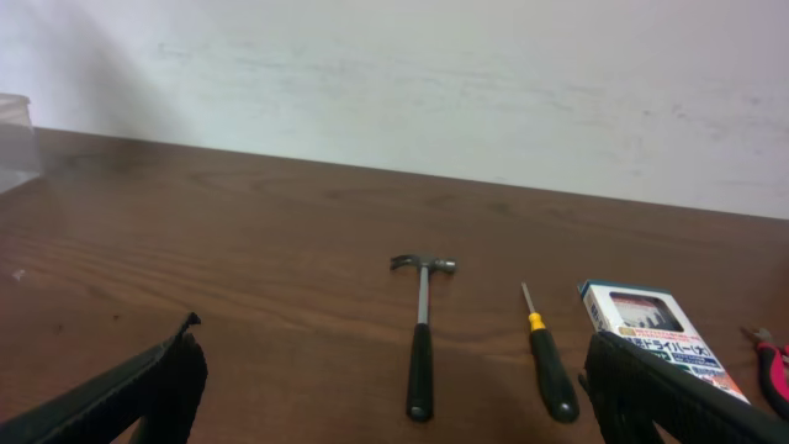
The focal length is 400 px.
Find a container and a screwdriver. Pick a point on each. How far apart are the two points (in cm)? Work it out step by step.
Container: at (20, 164), depth ≈ 49.2 cm
Screwdriver: at (557, 390), depth ≈ 28.1 cm
Gap across the image ≈ 60.8 cm
Depth gap = 49.2 − 28.1 = 21.1 cm
Distance = √(gap across the image² + depth gap²) = √(60.8² + 21.1²) = 64.4 cm
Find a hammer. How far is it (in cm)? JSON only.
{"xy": [428, 264], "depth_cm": 40.9}
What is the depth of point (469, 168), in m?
0.601
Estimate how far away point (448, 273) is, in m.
0.411
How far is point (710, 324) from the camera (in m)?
0.373
